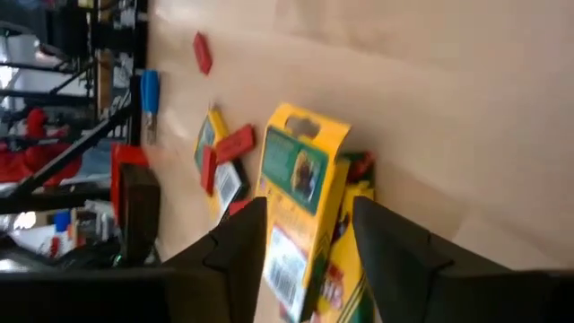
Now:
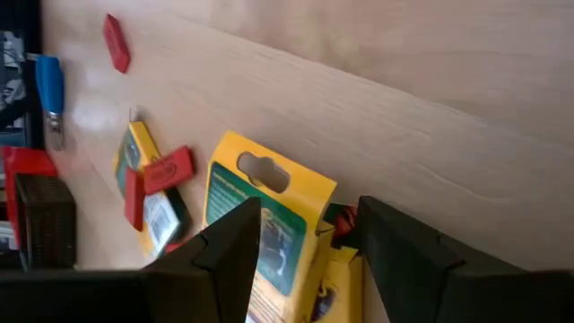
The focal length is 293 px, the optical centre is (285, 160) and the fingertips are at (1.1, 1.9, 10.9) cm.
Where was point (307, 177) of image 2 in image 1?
[332, 125]
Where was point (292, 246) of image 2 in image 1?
[319, 176]
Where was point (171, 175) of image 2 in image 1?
[237, 147]
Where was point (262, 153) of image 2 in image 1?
[303, 114]
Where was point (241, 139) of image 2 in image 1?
[290, 106]
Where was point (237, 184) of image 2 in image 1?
[284, 139]
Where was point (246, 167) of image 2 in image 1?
[290, 124]
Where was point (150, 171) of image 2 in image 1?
[221, 146]
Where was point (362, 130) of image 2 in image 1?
[375, 91]
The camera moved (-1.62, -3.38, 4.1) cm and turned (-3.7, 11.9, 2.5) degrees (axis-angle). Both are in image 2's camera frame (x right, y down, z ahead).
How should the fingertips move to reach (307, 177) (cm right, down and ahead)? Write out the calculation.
In image 1: (332, 125)
Lens distortion: small
Without the rotation = (332, 125) rotated by (3.7, -11.9, -2.5) degrees = (269, 105)
Parallax in y = 105 - 177 = -72 px
Pixels from centre = 105 - 160 = -55 px
Depth = (focal length × move down - pixels from centre × move ahead) / parallax = (293 × (-3.38) - (-55) × 4.1) / (-72) = (-990.34 - (-225.5)) / (-72) = -764.84 / (-72) = 10.6 cm
Right of the camera = (x - centre x) × depth / focal length = (307 - 285) × 10.6 / 293 = 0.8 cm
Down from the camera = (y - centre y) × depth / focal length = (177 - 160) × 10.6 / 293 = 0.6 cm
From the fingertips = (right, down, depth) - fingertips = (0.8, 0.6, 10.6) - (1.1, 1.9, 10.9) = (-0.3, -1.3, -0.3) cm
Between the fingers? maybe
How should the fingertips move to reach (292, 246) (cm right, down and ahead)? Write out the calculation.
In image 1: (319, 176)
Lens distortion: small
Without the rotation = (319, 176) rotated by (3.7, -11.9, -2.5) degrees = (258, 157)
Parallax in y = 157 - 246 = -89 px
Pixels from centre = 157 - 160 = -3 px
Depth = (focal length × move down - pixels from centre × move ahead) / parallax = (293 × (-3.38) - (-3) × 4.1) / (-89) = (-990.34 - (-12.3)) / (-89) = -978.04 / (-89) = 11.0 cm
Right of the camera = (x - centre x) × depth / focal length = (292 - 285) × 11.0 / 293 = 0.3 cm
Down from the camera = (y - centre y) × depth / focal length = (246 - 160) × 11.0 / 293 = 3.2 cm
From the fingertips = (right, down, depth) - fingertips = (0.3, 3.2, 11.0) - (1.1, 1.9, 10.9) = (-0.8, 1.3, 0.1) cm
Between the fingers? maybe
